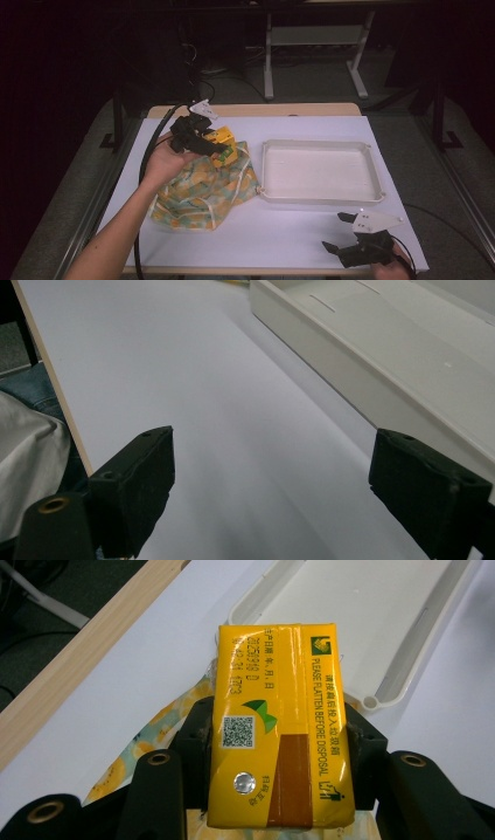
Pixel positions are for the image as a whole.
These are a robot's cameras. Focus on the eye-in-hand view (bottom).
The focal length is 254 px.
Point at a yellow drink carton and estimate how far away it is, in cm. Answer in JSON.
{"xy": [278, 729], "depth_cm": 7.9}
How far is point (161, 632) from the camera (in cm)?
34.2
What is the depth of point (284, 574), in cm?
35.2
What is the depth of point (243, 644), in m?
0.089
